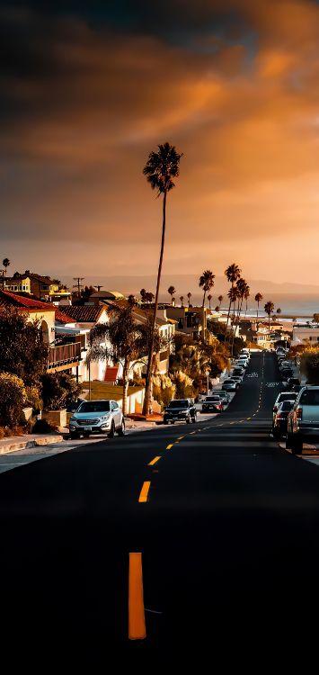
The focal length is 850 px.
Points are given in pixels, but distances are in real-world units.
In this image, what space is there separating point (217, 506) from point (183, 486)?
259 centimetres

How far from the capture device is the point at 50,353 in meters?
53.1

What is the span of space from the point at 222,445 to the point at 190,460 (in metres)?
7.03

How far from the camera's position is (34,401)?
4119cm

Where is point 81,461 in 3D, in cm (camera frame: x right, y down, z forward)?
(-196, 310, 2134)

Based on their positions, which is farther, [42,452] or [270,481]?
[42,452]

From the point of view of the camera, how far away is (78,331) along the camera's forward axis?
65.4 m

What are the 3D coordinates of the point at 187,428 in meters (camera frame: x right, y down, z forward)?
(1.50, 4.90, 45.78)

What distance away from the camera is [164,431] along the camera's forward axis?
42562 millimetres

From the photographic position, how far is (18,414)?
34000 mm

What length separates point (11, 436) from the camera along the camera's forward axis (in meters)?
33.2

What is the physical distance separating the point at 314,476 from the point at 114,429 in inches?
777

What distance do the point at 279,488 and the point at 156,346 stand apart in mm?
50472

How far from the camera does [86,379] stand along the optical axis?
7556 centimetres

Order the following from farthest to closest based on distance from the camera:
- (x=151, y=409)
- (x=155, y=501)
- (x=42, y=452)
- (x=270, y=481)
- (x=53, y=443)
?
(x=151, y=409) > (x=53, y=443) > (x=42, y=452) > (x=270, y=481) > (x=155, y=501)

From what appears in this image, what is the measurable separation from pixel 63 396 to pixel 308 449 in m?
23.1

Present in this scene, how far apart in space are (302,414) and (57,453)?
7470mm

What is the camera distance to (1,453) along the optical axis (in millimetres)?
26250

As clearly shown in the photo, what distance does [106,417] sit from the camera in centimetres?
3462

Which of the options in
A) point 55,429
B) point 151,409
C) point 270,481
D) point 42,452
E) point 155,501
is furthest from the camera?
point 151,409

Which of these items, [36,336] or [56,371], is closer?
[36,336]

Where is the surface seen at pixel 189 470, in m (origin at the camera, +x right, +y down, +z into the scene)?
(0.64, 2.85, 18.33)
